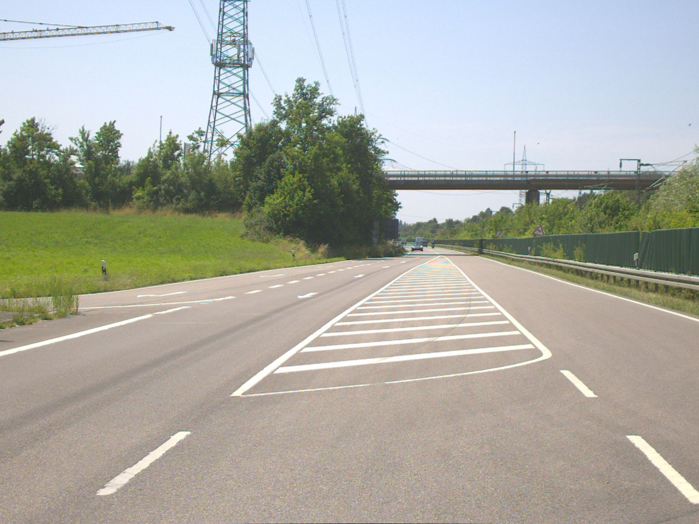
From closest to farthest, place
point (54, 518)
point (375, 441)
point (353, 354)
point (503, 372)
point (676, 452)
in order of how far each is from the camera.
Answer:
1. point (54, 518)
2. point (676, 452)
3. point (375, 441)
4. point (503, 372)
5. point (353, 354)

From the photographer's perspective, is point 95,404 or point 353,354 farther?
point 353,354

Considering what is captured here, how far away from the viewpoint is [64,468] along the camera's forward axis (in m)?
10.1

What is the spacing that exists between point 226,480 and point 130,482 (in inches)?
24.3

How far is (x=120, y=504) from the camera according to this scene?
8.74 metres

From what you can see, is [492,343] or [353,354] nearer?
[353,354]

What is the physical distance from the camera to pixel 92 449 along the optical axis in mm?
11107

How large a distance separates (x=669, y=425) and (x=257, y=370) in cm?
647

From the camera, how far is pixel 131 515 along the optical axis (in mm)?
8401

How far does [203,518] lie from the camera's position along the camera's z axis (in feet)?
27.9

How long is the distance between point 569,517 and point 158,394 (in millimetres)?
7489

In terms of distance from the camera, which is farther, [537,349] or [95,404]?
[537,349]

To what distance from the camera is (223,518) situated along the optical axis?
8.43 m

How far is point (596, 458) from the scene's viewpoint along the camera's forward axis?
418 inches

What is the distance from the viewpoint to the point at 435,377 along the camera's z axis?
16765 mm

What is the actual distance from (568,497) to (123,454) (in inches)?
141

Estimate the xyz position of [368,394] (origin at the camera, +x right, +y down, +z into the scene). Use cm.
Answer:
(19, 132, 1498)

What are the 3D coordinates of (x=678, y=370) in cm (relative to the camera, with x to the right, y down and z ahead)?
(392, 129, 1781)

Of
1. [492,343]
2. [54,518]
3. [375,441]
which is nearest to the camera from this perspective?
[54,518]

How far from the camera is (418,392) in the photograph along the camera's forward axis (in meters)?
15.2

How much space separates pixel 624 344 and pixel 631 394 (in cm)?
708

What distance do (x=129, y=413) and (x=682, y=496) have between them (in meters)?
5.74

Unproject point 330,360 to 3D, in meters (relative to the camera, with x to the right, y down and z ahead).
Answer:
(-0.25, 1.25, 19.01)
